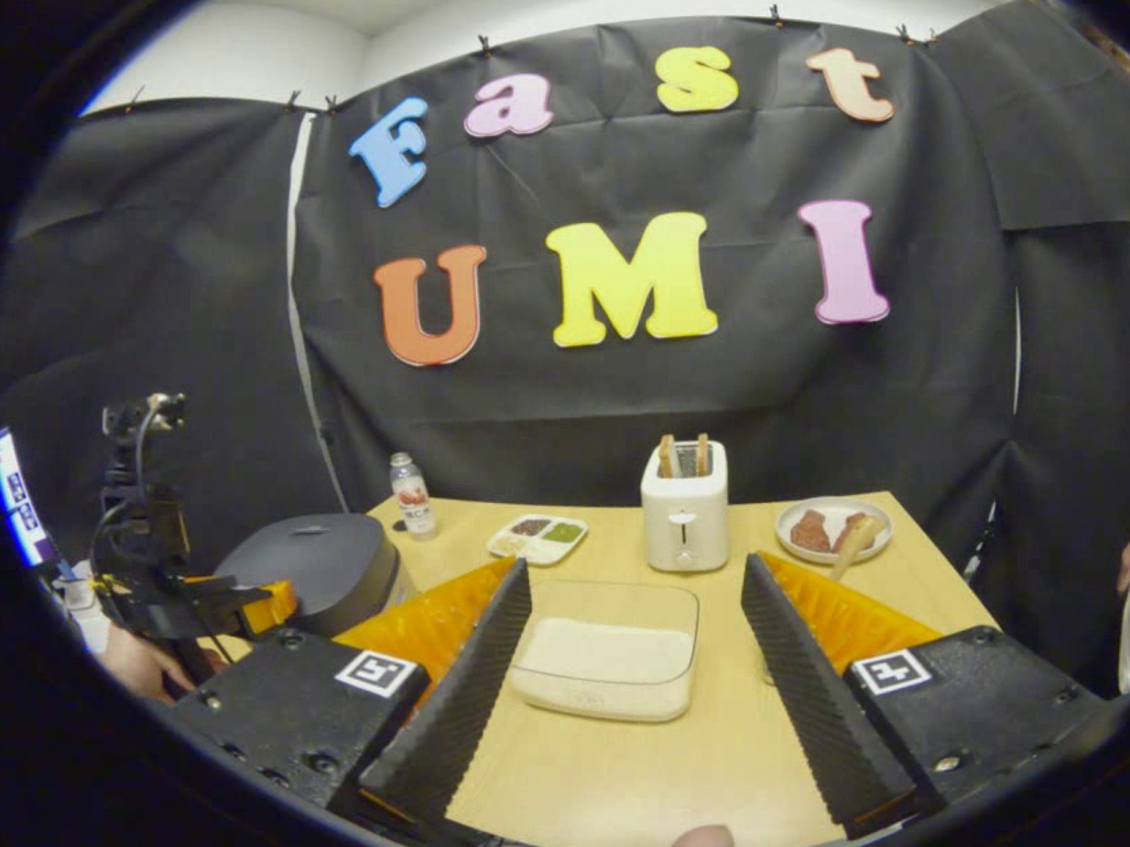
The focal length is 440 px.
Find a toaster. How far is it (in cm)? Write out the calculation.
Location: (683, 498)
Edge pixels: (644, 508), (727, 505)
Apparent span = √((727 - 644)² + (508 - 505)²) = 83 px
True span ≈ 11.7 cm
Depth = focal length × true span / apparent span = 440 × 11.7 / 83 = 62.0 cm
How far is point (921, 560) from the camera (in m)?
0.509
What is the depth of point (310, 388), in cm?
90.0
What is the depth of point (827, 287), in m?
0.828
